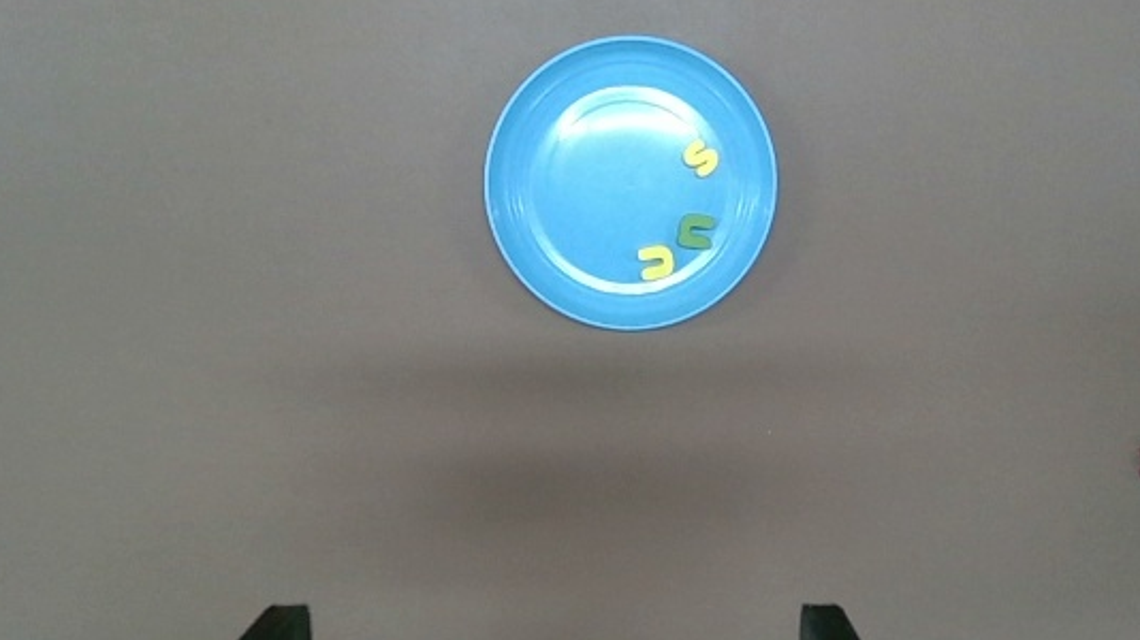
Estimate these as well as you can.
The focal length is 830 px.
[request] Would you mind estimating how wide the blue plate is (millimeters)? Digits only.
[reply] 196
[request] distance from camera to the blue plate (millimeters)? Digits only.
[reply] 573
